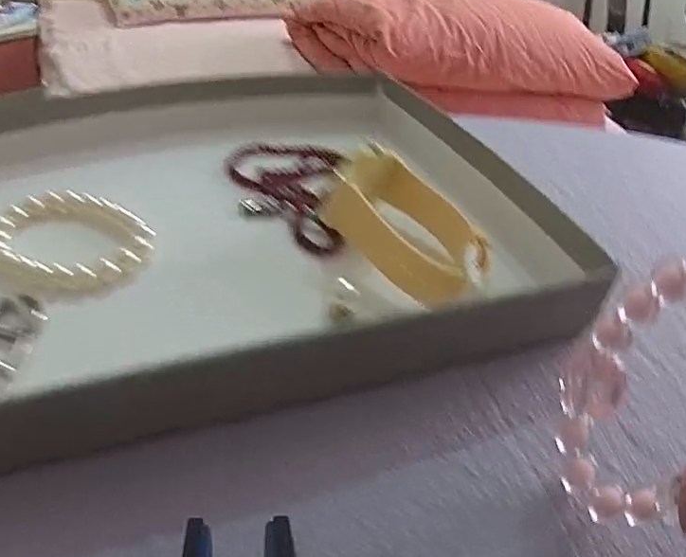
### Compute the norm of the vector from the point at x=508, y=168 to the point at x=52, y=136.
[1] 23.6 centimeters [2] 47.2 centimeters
1

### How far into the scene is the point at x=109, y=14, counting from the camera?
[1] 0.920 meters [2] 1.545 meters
2

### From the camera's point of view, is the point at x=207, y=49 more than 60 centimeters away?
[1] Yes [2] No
1

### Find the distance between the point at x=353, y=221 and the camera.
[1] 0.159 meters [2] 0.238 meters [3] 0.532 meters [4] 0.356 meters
2

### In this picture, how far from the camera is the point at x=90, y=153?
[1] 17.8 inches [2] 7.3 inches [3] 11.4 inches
3

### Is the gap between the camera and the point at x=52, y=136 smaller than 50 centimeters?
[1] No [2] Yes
2

